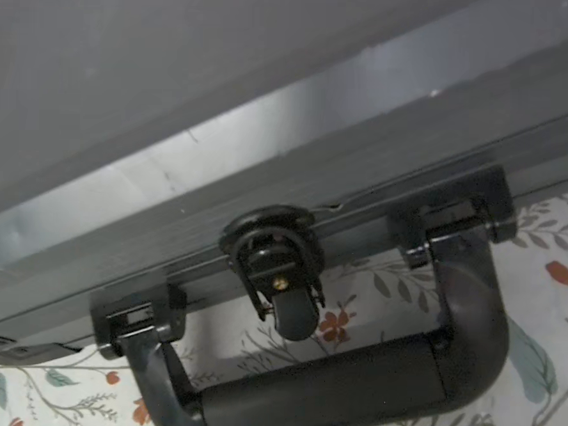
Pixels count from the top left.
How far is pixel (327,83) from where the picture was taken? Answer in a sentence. Along the camera's viewing axis, pixel (327,83) is 0.113 meters out.
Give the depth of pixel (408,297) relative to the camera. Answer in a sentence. Pixel (408,297) sits 0.182 meters from the camera.
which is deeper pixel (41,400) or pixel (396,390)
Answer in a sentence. When pixel (41,400) and pixel (396,390) are compared by camera distance, the farther is pixel (41,400).
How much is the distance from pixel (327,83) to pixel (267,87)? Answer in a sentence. The distance separating pixel (327,83) and pixel (267,87) is roughly 0.016 meters.
